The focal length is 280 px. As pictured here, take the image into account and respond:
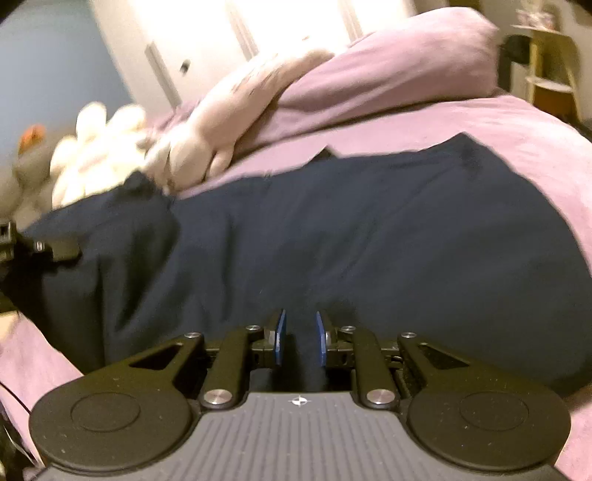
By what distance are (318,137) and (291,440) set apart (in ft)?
2.044

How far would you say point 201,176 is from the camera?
2.193 feet

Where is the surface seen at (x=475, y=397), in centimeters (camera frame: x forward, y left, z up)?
(4.9, -4.2, -3.5)

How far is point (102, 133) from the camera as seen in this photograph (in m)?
0.755

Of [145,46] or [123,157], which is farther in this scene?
[145,46]

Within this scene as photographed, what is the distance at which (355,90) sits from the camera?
541 millimetres

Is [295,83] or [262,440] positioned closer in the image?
[262,440]

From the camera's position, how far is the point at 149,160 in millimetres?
569

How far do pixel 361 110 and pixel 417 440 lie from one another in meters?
0.642

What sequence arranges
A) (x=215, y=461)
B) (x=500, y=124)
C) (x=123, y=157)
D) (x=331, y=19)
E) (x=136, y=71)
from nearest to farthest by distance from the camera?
(x=215, y=461)
(x=500, y=124)
(x=123, y=157)
(x=331, y=19)
(x=136, y=71)

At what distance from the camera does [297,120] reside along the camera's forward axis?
62.9cm

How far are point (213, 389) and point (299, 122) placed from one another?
667mm

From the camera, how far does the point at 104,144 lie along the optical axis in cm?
73.3

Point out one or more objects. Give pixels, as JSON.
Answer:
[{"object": "small shelf", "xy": [551, 70]}, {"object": "large dark navy garment", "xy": [333, 229]}]

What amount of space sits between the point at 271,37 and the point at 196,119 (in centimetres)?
162.9

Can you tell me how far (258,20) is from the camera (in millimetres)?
1522

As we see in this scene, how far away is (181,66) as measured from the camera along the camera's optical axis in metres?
1.796

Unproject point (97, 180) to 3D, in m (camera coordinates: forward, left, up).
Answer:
(0.668, 0.623, 0.219)
